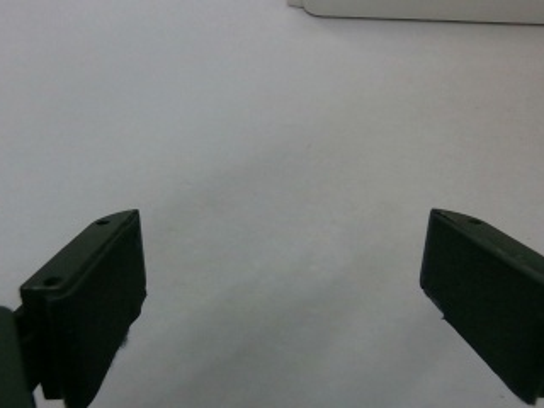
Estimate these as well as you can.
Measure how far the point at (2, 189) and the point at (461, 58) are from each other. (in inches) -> 9.0 inches.
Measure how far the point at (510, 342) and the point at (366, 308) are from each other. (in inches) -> 2.3 inches.
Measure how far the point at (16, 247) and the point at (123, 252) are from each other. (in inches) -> 3.7 inches.
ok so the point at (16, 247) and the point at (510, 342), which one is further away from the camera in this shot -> The point at (16, 247).
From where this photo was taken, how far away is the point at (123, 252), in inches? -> 3.2 inches.
